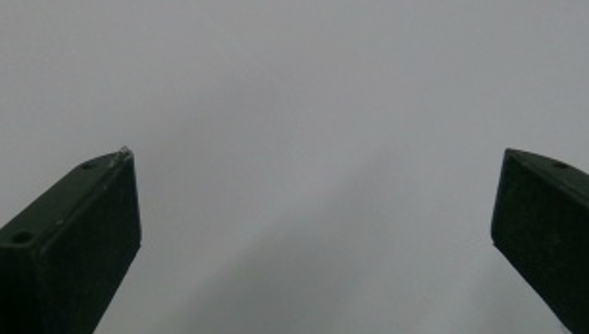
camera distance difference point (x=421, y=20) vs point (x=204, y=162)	4 centimeters
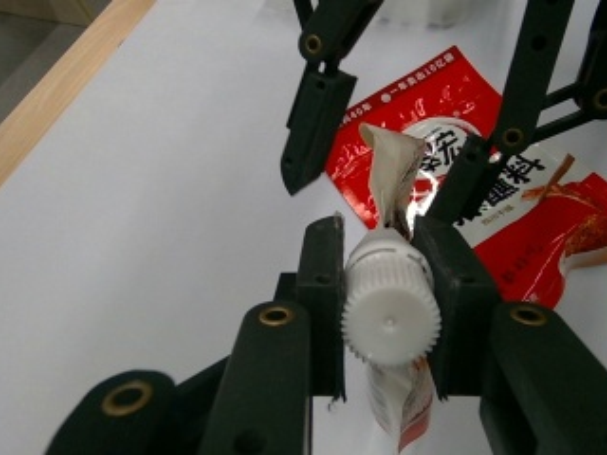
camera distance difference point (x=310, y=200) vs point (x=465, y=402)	9 centimeters
